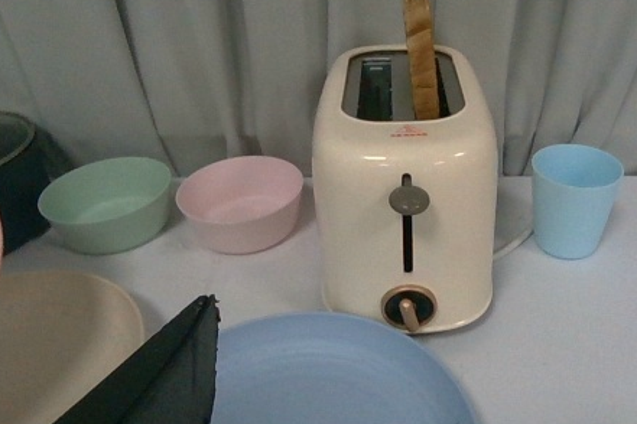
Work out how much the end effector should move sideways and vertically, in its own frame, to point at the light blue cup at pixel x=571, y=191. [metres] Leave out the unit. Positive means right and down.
0.143, 0.178
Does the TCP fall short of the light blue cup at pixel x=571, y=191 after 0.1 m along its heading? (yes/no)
Yes
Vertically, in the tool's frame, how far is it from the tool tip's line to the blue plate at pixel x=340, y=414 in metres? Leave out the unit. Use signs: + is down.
0.254
